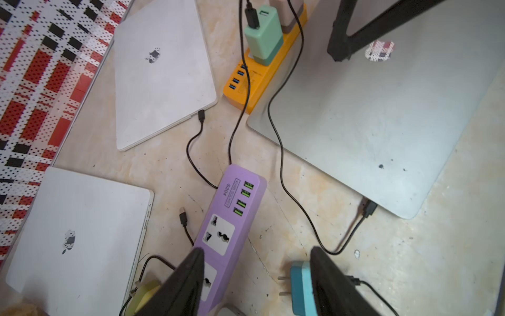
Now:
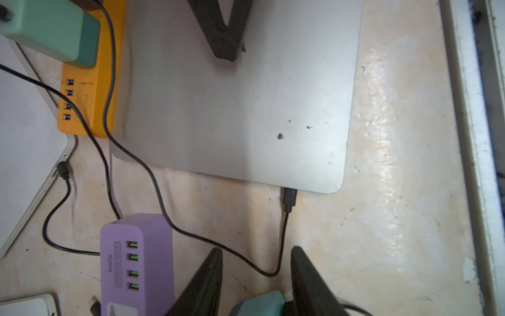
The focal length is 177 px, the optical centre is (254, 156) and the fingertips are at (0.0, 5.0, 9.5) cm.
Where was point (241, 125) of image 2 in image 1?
[354, 147]
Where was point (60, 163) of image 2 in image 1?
[201, 110]
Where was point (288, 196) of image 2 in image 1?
[369, 207]
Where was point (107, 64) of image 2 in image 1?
[275, 66]
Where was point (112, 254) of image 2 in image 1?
[231, 184]
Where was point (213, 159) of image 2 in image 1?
[324, 158]
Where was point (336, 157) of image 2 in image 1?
[416, 197]
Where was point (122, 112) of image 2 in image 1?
[267, 99]
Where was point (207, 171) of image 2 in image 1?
[315, 163]
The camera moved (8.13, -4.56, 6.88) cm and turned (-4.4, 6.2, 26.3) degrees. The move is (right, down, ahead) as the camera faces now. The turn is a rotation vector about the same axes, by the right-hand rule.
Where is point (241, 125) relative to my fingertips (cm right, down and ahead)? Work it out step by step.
Same point in image 1: (354, 147)
Lens distortion: small
Corrected for the turn = (354, 147) rotated by (4.4, -6.2, -26.3) degrees = (315, 97)
Disparity in x = 315 - 241 = 74 px
Pixels from centre = 315 - 254 = 61 px
Depth = (focal length · move right - pixels from centre · move ahead) / disparity = (177 · 8.13 - 61 · 6.88) / 74 = (1439.01 - 419.68) / 74 = 1019.33 / 74 = 13.8 cm
Right of the camera ≈ -1.0 cm
Down from the camera ≈ -2.2 cm
From the fingertips = (right, down, depth) - fingertips = (-1.0, -2.2, 13.8) - (0.0, 5.0, 9.5) = (-1.0, -7.2, 4.3) cm
Between the fingers? no
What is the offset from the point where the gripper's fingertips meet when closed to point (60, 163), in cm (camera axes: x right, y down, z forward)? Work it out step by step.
Same point in image 1: (201, 110)
Lens distortion: small
Corrected for the turn = (201, 110) rotated by (4.4, -6.2, -26.3) degrees = (159, 128)
Disparity in x = 159 - 60 = 99 px
Pixels from centre = 159 - 254 = -95 px
Depth = (focal length · move right - pixels from centre · move ahead) / disparity = (177 · 8.13 - (-95) · 6.88) / 99 = (1439.01 - (-653.6)) / 99 = 2092.61 / 99 = 21.1 cm
Right of the camera = (x - centre x) · depth / focal length = (60 - 254) · 21.1 / 177 = -23.1 cm
Down from the camera = (y - centre y) · depth / focal length = (163 - 156) · 21.1 / 177 = 0.8 cm
From the fingertips = (right, down, depth) - fingertips = (-23.1, 0.8, 21.1) - (0.0, 5.0, 9.5) = (-23.1, -4.2, 11.6) cm
Between the fingers? no
